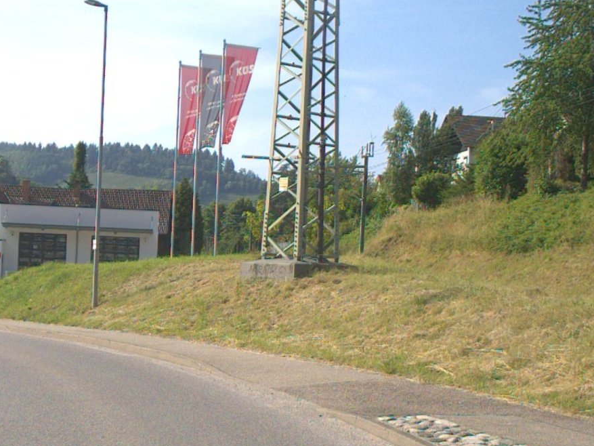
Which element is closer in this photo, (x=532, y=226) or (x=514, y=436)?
(x=514, y=436)

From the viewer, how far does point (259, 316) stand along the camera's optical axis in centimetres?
2269

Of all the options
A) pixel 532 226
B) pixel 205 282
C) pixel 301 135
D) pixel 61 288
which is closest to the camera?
pixel 301 135

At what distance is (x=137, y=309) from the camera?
89.0ft

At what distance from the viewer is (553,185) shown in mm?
68740

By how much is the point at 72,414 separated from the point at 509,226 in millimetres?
52799

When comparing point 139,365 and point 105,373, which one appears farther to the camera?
point 139,365

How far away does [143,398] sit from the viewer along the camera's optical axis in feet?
41.5

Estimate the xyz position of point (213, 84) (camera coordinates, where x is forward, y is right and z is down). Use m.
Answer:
(38.53, -2.96, -4.64)

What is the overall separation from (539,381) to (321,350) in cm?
556

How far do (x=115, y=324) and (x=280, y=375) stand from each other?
11.8 metres

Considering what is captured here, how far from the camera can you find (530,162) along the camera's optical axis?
65.9 meters

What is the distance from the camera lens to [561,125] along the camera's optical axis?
67784 millimetres

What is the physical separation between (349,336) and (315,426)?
7893mm

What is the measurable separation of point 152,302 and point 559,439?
1869cm

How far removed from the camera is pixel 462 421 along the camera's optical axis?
1019 cm

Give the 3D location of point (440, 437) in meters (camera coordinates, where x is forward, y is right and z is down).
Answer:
(9.29, 1.20, 1.71)

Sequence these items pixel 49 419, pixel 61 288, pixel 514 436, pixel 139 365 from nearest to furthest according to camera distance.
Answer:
pixel 514 436 < pixel 49 419 < pixel 139 365 < pixel 61 288

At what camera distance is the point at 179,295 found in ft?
88.4

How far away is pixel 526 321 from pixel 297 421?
607cm

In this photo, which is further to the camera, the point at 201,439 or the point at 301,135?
the point at 301,135

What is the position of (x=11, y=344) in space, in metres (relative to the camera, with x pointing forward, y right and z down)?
(21.09, -5.62, 2.27)

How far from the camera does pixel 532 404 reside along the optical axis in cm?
1194
